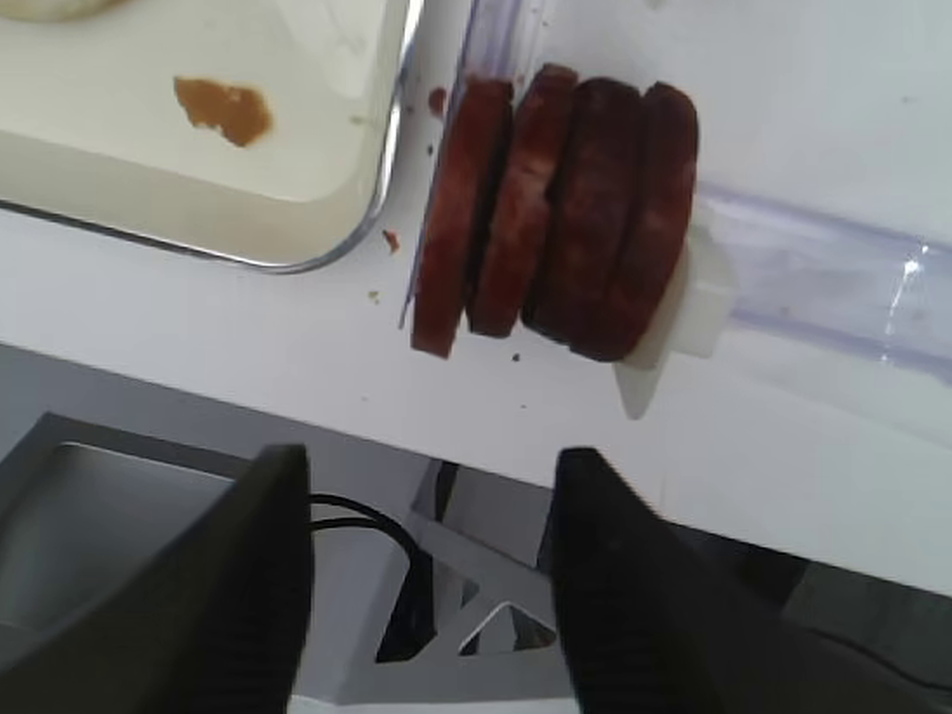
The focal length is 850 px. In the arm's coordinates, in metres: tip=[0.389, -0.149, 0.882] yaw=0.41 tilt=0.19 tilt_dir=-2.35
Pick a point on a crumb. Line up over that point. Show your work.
Crumb: at (438, 96)
Where the gripper would land: (481, 318)
Offset right in the picture ~ -0.019 m
Offset up in the picture ~ 0.031 m
Picture right, in the arm's axes = (cos(yaw), sin(yaw)) = (cos(0.41), sin(0.41)) = (0.917, 0.399)
Picture up, in the arm's axes = (-sin(yaw), cos(yaw)) = (-0.399, 0.917)
Move = offset right * picture right + offset up * picture up = -0.019 * (0.917, 0.399) + 0.031 * (-0.399, 0.917) = (-0.030, 0.021) m
Goal = tip + move = (0.389, -0.149) + (-0.030, 0.021) = (0.359, -0.128) m
Length of the move = sqrt((-0.030)**2 + 0.021**2) = 0.037 m
Lined up before the move (within 0.02 m)? 0.037 >= 0.02, so no
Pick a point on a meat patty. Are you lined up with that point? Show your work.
Meat patty: at (542, 122)
Where the gripper would land: (481, 318)
Offset right in the picture ~ 0.008 m
Offset up in the picture ~ 0.039 m
Picture right, in the arm's axes = (cos(yaw), sin(yaw)) = (cos(0.41), sin(0.41)) = (0.917, 0.399)
Picture up, in the arm's axes = (-sin(yaw), cos(yaw)) = (-0.399, 0.917)
Move = offset right * picture right + offset up * picture up = 0.008 * (0.917, 0.399) + 0.039 * (-0.399, 0.917) = (-0.008, 0.039) m
Goal = tip + move = (0.389, -0.149) + (-0.008, 0.039) = (0.381, -0.110) m
Length of the move = sqrt((-0.008)**2 + 0.039**2) = 0.040 m
Lined up (within 0.02 m)? 0.040 >= 0.02, so no
